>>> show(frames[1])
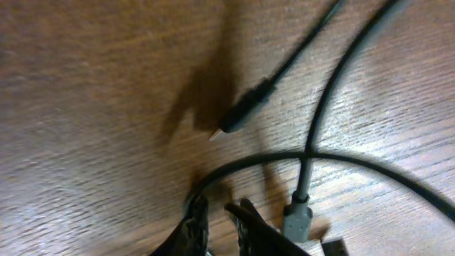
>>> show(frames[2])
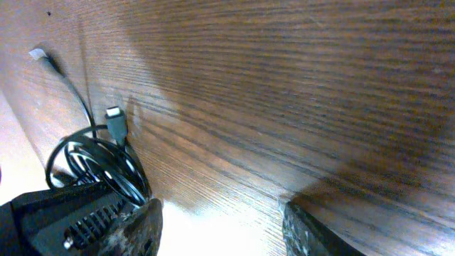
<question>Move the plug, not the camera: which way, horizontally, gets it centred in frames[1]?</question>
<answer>left</answer>
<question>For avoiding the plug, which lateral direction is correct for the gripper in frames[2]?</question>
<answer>right</answer>
